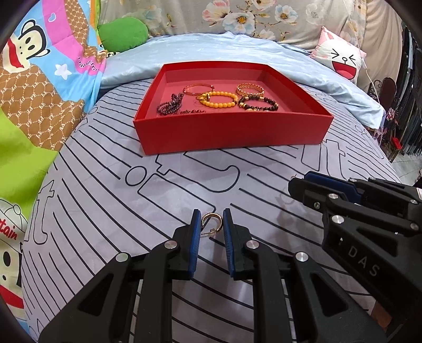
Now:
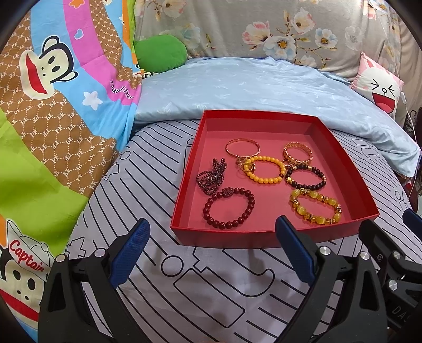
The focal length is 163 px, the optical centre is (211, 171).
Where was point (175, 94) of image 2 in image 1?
[137, 61]
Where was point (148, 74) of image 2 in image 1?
[111, 53]
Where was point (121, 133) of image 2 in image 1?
[89, 96]
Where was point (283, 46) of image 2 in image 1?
[242, 21]
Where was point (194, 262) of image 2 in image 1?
[157, 167]
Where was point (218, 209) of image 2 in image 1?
hidden
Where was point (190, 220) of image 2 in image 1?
hidden
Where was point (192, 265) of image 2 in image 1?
[155, 170]
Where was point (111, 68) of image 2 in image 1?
[79, 46]
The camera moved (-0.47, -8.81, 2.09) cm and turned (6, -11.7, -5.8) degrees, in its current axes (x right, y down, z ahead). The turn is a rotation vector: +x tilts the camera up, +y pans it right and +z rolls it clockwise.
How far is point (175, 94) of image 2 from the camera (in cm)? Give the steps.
Same point in image 1: (137, 61)
Lens distortion: too large to triangulate
Depth ~ 41.2 cm
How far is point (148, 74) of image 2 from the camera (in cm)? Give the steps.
Same point in image 1: (111, 53)
Lens distortion: too large to triangulate
Depth ~ 69.9 cm
